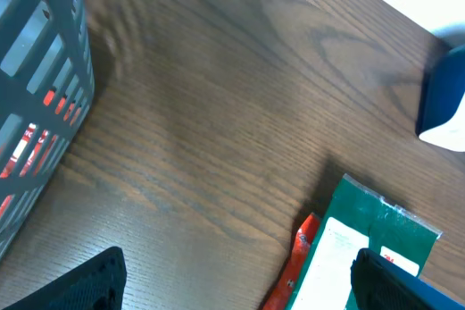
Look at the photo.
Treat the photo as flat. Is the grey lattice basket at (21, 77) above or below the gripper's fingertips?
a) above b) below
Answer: a) above
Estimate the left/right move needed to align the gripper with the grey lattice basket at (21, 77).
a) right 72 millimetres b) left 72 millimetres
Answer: b) left 72 millimetres
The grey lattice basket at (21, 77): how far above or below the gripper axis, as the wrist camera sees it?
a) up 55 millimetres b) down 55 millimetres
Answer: a) up 55 millimetres
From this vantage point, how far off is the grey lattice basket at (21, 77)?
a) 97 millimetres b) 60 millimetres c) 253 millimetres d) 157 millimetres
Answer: a) 97 millimetres
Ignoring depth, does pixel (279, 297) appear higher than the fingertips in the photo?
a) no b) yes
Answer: a) no
